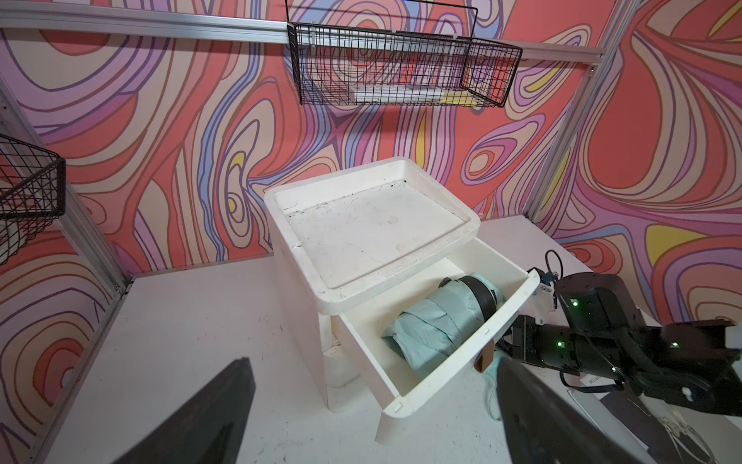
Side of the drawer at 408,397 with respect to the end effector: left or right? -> It's right for the drawer at 408,397.
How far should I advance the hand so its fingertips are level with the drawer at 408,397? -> About 3.0 in, forward only.
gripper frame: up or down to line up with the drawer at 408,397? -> Move down.
